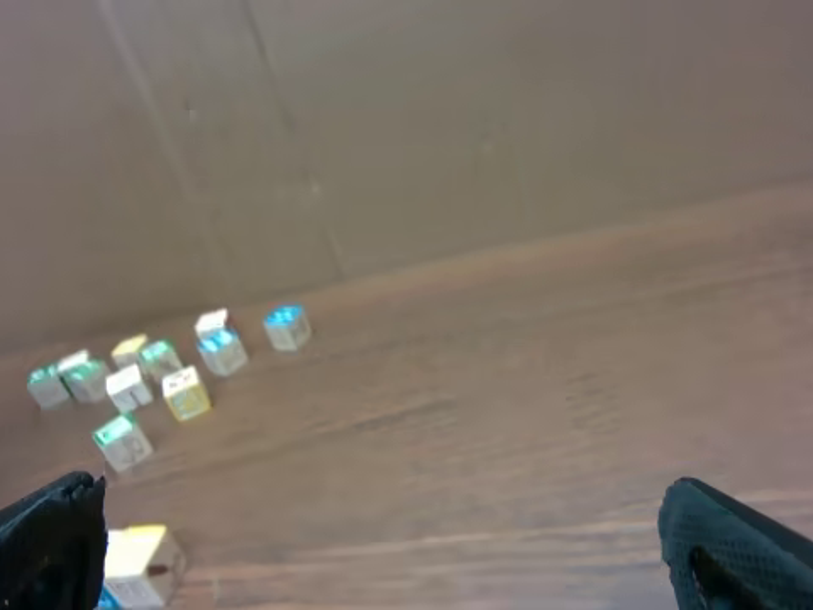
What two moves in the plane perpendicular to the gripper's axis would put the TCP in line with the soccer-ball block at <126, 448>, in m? Left by 0.215 meters, down by 0.211 meters.
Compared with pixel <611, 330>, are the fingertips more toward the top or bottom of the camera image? Bottom.
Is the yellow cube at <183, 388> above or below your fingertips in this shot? Above.
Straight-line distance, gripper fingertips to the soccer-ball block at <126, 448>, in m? Approx. 0.405 meters.
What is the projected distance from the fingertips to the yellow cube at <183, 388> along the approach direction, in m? Approx. 0.320 meters.
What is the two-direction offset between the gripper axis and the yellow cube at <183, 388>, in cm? Left by 18.4 centimeters, down by 18.9 centimeters.
